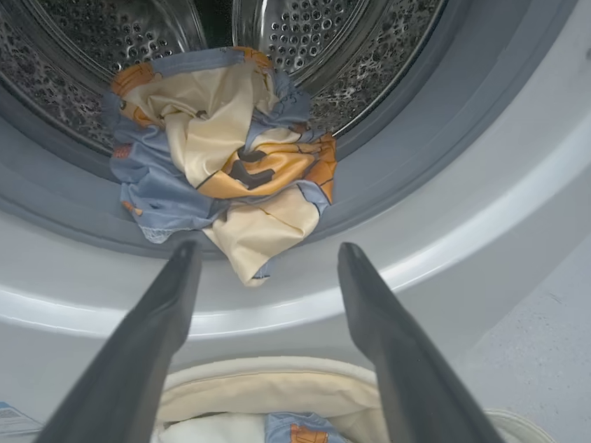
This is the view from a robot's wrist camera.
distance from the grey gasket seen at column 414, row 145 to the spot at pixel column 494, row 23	7 centimeters
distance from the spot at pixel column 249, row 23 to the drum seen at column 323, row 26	9 centimeters
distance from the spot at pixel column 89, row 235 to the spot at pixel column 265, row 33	36 centimeters
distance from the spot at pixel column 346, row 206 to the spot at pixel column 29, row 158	19 centimeters
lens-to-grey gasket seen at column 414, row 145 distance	22 centimeters
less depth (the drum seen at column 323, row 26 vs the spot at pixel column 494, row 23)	The spot at pixel column 494, row 23
